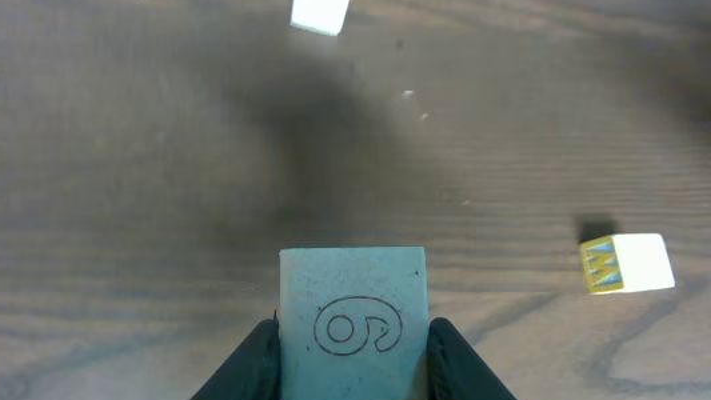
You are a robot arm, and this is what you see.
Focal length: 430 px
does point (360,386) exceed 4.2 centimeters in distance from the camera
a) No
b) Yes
b
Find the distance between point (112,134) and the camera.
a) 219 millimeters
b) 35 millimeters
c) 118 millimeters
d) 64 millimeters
a
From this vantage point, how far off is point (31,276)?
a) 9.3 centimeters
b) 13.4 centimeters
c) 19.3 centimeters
c
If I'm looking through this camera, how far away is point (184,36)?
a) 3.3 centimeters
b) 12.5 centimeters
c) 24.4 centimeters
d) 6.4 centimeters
c
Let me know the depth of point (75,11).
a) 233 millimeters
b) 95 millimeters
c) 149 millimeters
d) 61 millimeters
a
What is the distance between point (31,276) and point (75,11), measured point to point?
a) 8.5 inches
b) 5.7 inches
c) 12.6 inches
b
